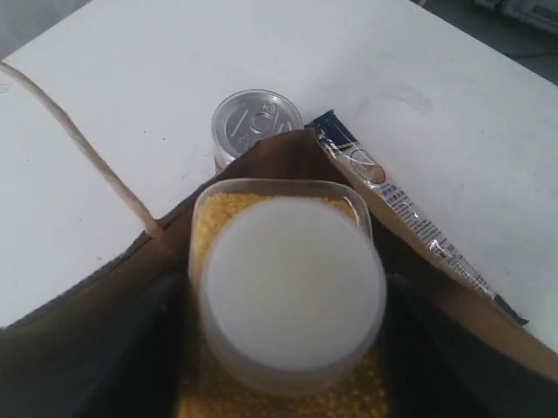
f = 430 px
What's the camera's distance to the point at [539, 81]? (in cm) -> 53.4cm
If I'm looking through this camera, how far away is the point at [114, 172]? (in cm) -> 44.1cm
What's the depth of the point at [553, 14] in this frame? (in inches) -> 53.8in
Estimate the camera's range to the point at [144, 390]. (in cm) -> 8.3cm
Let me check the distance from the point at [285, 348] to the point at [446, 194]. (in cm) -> 41.1cm
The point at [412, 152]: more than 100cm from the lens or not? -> No
